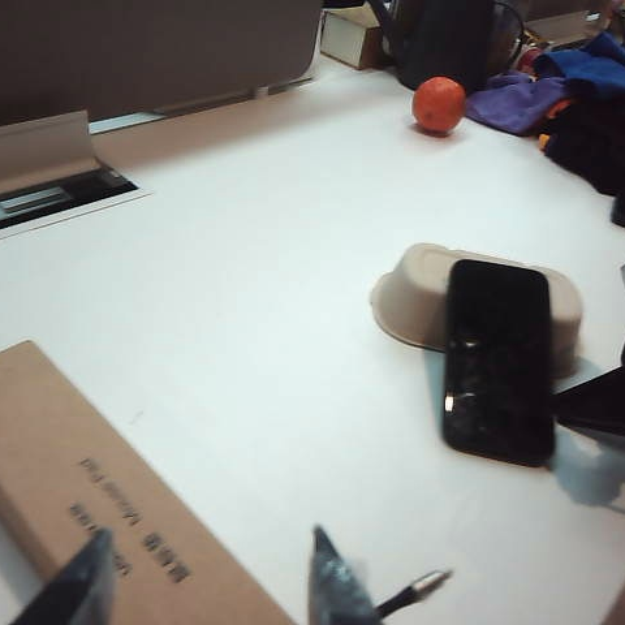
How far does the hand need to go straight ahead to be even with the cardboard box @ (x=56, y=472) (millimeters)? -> 166 millimeters
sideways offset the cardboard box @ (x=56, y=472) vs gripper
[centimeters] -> left by 10.3 centimeters
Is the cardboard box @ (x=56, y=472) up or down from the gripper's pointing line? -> down
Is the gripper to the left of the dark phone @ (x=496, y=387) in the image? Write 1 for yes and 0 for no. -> 1
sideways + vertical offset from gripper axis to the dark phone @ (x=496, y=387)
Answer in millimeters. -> right by 179 millimeters, down by 187 millimeters
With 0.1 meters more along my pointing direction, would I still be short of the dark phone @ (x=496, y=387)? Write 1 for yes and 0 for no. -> 1
